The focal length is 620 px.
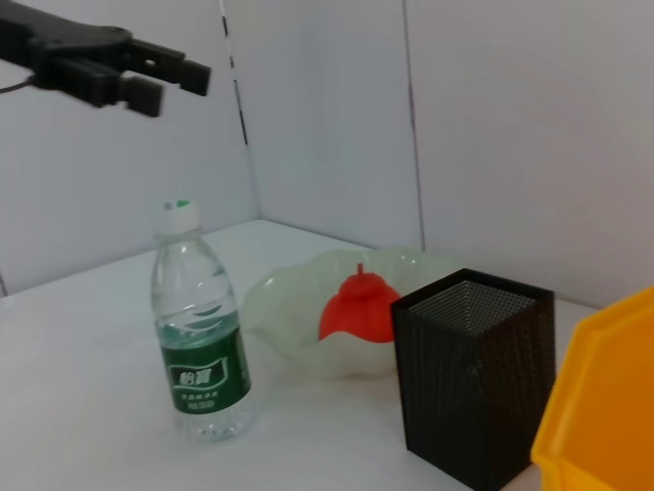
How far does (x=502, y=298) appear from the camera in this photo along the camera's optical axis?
16.03 inches

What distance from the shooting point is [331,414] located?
480 millimetres

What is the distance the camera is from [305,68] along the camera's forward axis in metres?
0.844

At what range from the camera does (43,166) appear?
2.851 feet

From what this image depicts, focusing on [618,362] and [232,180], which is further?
[232,180]

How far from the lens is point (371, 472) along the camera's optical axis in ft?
1.348

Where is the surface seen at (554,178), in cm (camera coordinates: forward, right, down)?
(58.3, 20.6, -6.4)

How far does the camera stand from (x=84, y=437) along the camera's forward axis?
49.9 centimetres

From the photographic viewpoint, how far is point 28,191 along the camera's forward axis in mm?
866

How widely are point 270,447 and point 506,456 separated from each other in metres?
0.168

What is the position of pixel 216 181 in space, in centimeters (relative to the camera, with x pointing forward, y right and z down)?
(101.7, -19.4, -10.8)

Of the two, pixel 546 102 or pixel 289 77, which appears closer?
pixel 546 102

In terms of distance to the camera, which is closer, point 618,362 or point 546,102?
point 618,362

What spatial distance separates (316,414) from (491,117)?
340 mm

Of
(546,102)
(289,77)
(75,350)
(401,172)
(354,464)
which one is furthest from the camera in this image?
(289,77)

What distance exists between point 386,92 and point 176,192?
41.3 centimetres

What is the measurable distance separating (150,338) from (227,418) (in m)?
0.238

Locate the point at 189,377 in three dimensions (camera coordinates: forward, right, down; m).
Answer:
(0.443, -0.103, 0.093)

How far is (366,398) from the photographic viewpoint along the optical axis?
494mm

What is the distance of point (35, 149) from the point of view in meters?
0.860

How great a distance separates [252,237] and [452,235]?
363mm

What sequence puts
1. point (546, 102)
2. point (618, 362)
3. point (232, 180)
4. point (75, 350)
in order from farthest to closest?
point (232, 180), point (75, 350), point (546, 102), point (618, 362)

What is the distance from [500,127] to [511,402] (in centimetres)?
32.9
